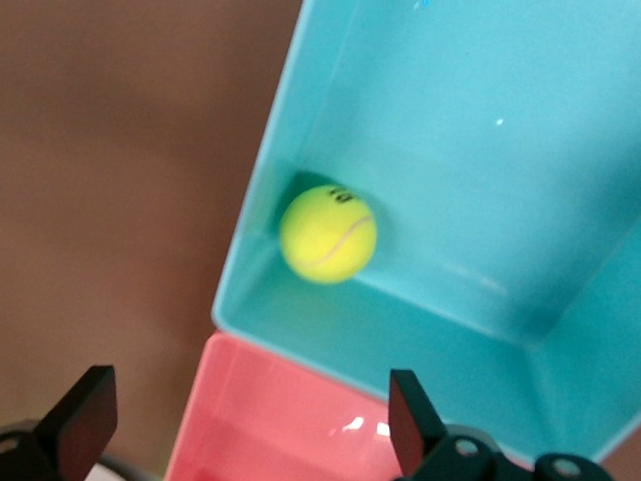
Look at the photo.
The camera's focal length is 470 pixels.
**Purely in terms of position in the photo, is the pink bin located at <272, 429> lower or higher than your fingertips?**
Lower.

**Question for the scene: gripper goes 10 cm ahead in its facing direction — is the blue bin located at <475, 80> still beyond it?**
Yep.

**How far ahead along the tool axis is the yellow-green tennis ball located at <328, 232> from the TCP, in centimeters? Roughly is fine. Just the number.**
13

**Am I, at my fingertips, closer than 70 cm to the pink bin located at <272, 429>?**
Yep.

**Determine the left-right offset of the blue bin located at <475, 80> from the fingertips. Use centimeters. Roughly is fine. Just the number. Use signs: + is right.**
13

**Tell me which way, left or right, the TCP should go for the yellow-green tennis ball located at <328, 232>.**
right

